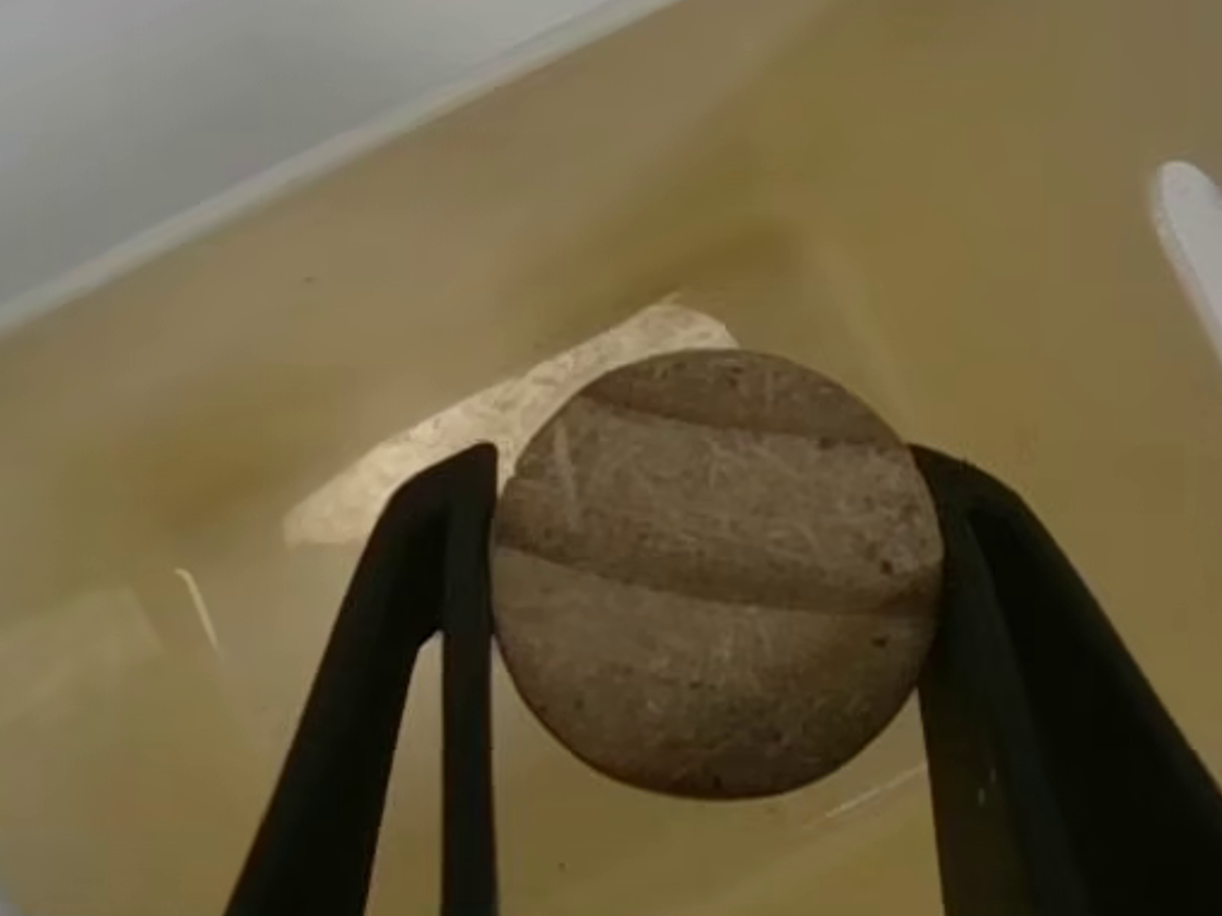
How wide must the gripper open to fit around the small tan-brown striped cylinder seen at 719,572? I need it in centimetres.
Roughly 3.2 centimetres

distance from camera to the small tan-brown striped cylinder seen at 719,572? I need it in centimetres.
Roughly 11.1 centimetres

